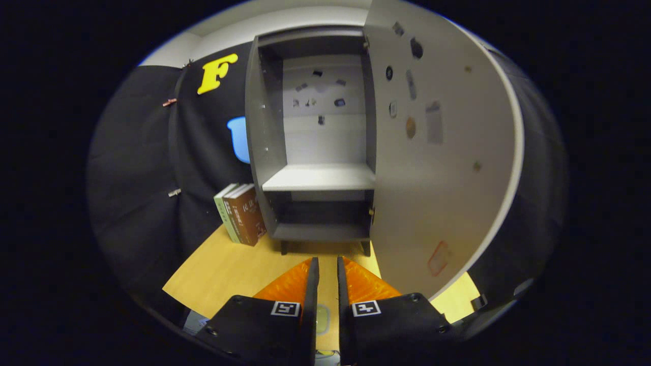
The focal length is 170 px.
So how far away from us is the surface at <230, 231> in this picture? Give it in centimeters. Round it.
62 cm.
Check whether the distance from the camera to the wooden table seen at <228, 269> exceeds 93 cm.
No.
Nearer to camera: the surface at <232, 190>, or the grey cabinet seen at <264, 132>?
The grey cabinet seen at <264, 132>.
When you look at this picture and think about how far things are from the camera, which would you say is nearer, the surface at <304, 199> or the surface at <253, 95>?
The surface at <253, 95>.
As seen in the photo, which lies farther from the camera: the surface at <444, 152> or the surface at <256, 72>?
The surface at <256, 72>.
